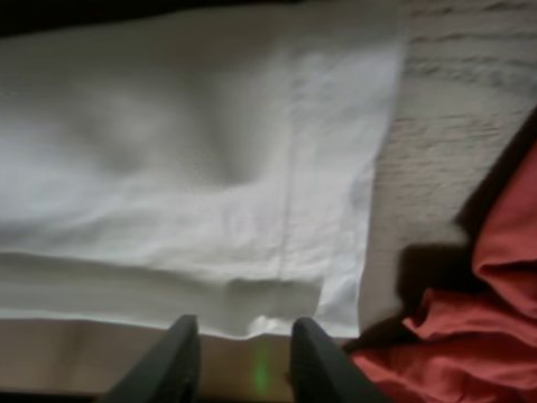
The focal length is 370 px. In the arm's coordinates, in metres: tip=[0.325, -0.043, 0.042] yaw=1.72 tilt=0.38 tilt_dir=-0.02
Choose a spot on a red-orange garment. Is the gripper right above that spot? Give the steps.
Red-orange garment: at (510, 348)
Going straight down, the gripper lands at: (254, 201)
Offset right in the picture ≈ 0.112 m
Offset up in the picture ≈ -0.063 m
Picture right, in the arm's axes = (cos(yaw), sin(yaw)) = (cos(1.72), sin(1.72)) = (-0.149, 0.989)
Picture up, in the arm's axes = (-sin(yaw), cos(yaw)) = (-0.989, -0.149)
Move = offset right × picture right + offset up × picture up = 0.112 × (-0.149, 0.989) + (-0.063) × (-0.989, -0.149) = (0.046, 0.120) m
Target = tip + move = (0.325, -0.043) + (0.046, 0.120) = (0.371, 0.077) m
Length of the move = √(0.046² + 0.120²) = 0.129 m
Lined up (within 0.02 m)? 0.129 ≥ 0.02, so no
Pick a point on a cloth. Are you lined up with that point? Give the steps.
Cloth: at (131, 158)
Going straight down, the gripper lands at: (254, 201)
Offset right in the picture ≈ -0.040 m
Offset up in the picture ≈ 0.016 m
Picture right, in the arm's axes = (cos(yaw), sin(yaw)) = (cos(1.72), sin(1.72)) = (-0.149, 0.989)
Picture up, in the arm's axes = (-sin(yaw), cos(yaw)) = (-0.989, -0.149)
Move = offset right × picture right + offset up × picture up = -0.040 × (-0.149, 0.989) + 0.016 × (-0.989, -0.149) = (-0.010, -0.042) m
Target = tip + move = (0.325, -0.043) + (-0.010, -0.042) = (0.315, -0.085) m
Length of the move = √((-0.010)² + (-0.042)²) = 0.043 m
Lined up (within 0.02 m)? 0.043 ≥ 0.02, so no
